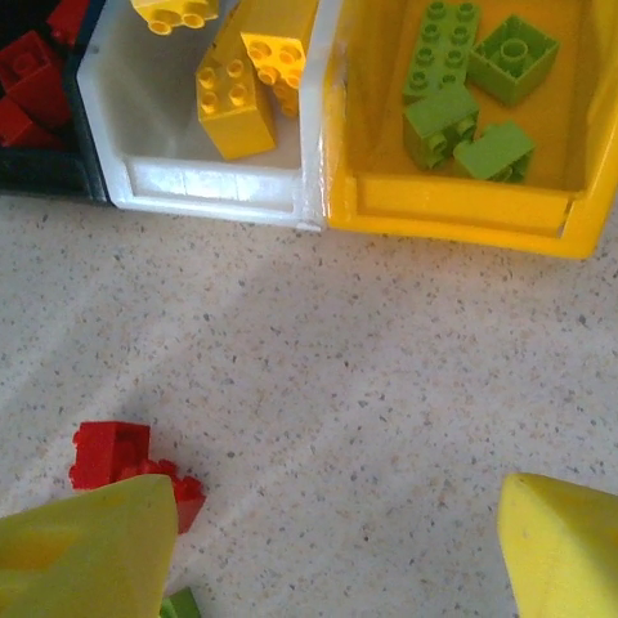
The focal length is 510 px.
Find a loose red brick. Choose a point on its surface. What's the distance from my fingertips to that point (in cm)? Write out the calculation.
Where the fingertips would meet: at (336, 501), depth ~ 9.3 cm
Loose red brick: at (115, 457), depth ~ 23.3 cm
Ahead = object depth - fingertip depth = 23.3 - 9.3 = 14.0 cm
Right of the fingertips ~ -10.1 cm
Down from the fingertips ~ 3.2 cm
Total distance = sqrt(ahead**2 + right**2 + down**2) = sqrt(14.0**2 + (-10.1)**2 + 3.2**2) = 17.6 cm
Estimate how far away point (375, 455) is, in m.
0.238
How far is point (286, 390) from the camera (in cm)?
25.5
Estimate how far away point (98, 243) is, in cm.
30.4
